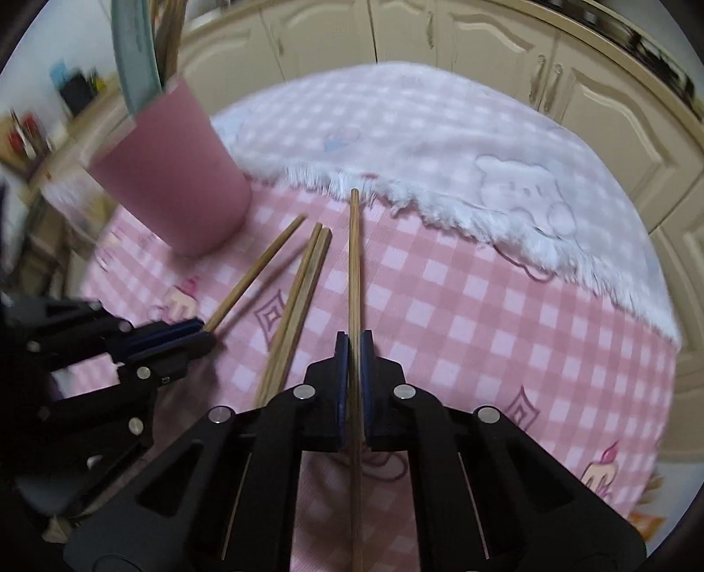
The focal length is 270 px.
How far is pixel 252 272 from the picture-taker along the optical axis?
152 millimetres

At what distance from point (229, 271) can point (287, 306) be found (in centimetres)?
5.3

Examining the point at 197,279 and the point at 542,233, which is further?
the point at 197,279

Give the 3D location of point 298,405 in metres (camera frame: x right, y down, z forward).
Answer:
(-0.016, 0.040, 0.072)

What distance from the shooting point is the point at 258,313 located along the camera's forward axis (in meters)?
0.15

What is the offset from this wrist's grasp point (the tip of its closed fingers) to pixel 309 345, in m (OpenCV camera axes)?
(-0.024, 0.002, 0.009)

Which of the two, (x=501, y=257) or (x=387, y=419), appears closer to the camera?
(x=387, y=419)

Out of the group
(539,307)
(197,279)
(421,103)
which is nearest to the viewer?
(539,307)

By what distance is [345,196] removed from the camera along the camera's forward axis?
0.562 feet

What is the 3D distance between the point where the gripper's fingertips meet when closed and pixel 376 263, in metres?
0.05

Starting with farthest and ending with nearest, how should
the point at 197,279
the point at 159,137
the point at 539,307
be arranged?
1. the point at 197,279
2. the point at 539,307
3. the point at 159,137

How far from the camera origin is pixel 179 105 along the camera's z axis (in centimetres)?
10.0

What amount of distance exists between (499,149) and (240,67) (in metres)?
1.03

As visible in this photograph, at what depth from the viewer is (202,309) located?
0.514 feet

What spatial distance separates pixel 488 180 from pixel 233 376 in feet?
0.66

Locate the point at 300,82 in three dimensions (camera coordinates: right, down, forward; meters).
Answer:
(-0.063, -0.220, 0.258)

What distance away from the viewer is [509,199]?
153mm

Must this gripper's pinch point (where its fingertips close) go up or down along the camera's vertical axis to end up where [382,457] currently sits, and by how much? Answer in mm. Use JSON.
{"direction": "down", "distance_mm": 54}

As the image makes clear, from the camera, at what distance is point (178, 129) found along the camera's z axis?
0.347 ft

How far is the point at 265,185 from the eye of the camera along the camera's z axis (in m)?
0.19

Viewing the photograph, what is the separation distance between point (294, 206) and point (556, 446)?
22.1 centimetres

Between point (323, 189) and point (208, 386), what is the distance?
5.79 inches

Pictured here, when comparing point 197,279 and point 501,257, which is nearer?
point 501,257

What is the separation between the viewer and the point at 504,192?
6.13 inches

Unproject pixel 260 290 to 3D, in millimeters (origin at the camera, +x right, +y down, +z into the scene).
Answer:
(-56, 11, 156)

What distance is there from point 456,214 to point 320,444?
0.14 meters

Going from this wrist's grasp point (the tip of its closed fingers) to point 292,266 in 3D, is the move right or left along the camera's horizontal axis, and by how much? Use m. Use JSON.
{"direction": "left", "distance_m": 0.038}
